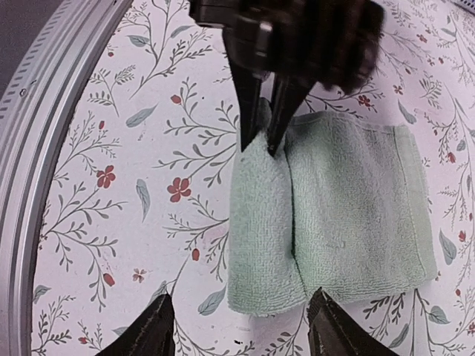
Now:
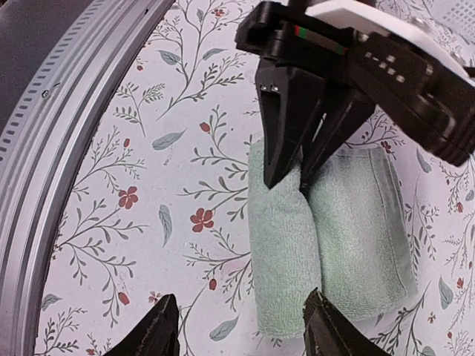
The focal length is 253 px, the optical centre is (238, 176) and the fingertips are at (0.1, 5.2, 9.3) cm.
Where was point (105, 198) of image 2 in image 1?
[84, 181]
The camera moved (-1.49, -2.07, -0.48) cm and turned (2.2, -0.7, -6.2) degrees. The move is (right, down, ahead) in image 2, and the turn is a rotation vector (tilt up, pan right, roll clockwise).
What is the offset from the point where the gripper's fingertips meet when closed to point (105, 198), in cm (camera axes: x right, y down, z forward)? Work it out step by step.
Same point in image 1: (84, 181)
Lens distortion: too large to triangulate
Depth by eye ≈ 18.7 cm
Right of the camera ≈ -10.9 cm
Down from the camera ≈ 1.8 cm
Offset = (right, down, depth) - fingertips = (-10.9, 1.8, 18.7) - (0.1, 5.2, 9.3) = (-11.0, -3.4, 9.4) cm
Would closing now pinch that exact spot? no
